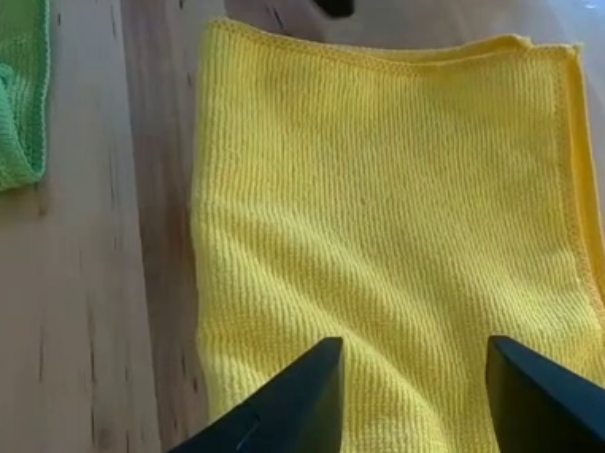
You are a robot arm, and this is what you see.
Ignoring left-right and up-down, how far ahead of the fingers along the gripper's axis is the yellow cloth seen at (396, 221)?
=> approximately 4.1 inches
